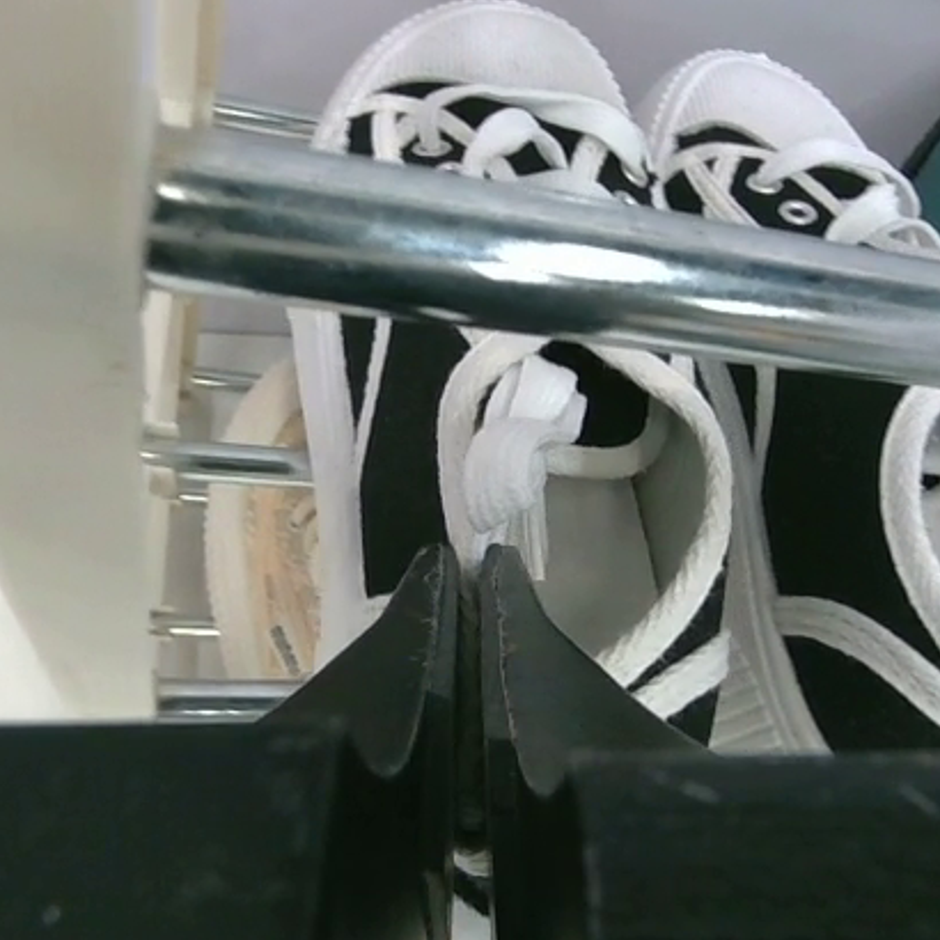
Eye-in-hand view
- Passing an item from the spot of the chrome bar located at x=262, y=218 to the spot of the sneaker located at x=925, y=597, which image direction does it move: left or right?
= right
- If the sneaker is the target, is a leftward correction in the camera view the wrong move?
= yes
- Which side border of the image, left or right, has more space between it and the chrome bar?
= right
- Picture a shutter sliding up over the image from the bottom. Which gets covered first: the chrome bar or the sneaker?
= the sneaker
